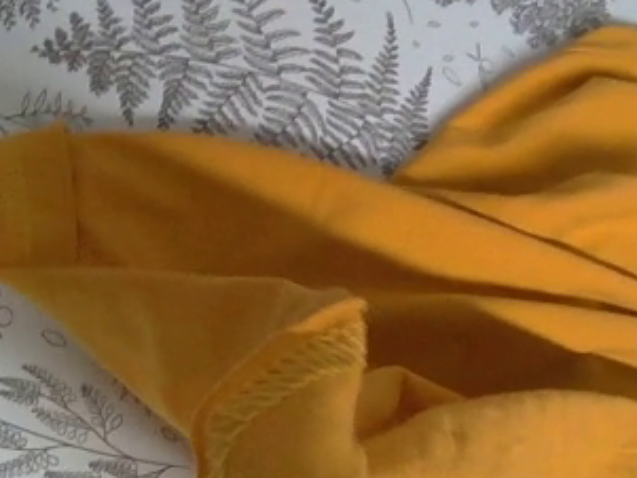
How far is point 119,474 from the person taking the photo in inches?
9.77

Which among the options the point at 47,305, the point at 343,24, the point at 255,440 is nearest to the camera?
the point at 255,440

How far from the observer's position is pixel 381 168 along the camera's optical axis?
32.2 cm

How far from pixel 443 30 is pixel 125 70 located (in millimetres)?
142

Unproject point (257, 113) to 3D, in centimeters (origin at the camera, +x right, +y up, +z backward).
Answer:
(-2.3, 4.6, -30.2)

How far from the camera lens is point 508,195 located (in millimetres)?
329

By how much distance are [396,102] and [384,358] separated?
0.11 metres

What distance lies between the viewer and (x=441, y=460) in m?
0.23

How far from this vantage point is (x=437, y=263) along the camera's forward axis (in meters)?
0.29

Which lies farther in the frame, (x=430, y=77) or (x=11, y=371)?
(x=430, y=77)

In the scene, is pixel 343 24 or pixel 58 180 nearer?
pixel 58 180

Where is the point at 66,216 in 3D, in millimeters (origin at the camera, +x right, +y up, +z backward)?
(-78, 7, -249)

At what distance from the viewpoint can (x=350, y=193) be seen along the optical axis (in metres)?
0.28

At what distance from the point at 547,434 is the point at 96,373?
0.14m

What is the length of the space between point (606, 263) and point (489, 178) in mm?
55

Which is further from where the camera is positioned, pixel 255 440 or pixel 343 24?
pixel 343 24

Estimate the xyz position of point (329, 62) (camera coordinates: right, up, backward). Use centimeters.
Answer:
(0.4, 6.8, -32.2)

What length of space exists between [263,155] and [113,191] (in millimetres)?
50

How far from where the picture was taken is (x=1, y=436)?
23.5 cm

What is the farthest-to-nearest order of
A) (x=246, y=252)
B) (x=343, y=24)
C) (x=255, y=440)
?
(x=343, y=24)
(x=246, y=252)
(x=255, y=440)

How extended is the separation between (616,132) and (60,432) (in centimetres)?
24.8

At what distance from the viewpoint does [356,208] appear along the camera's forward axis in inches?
10.95

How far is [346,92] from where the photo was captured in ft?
1.06
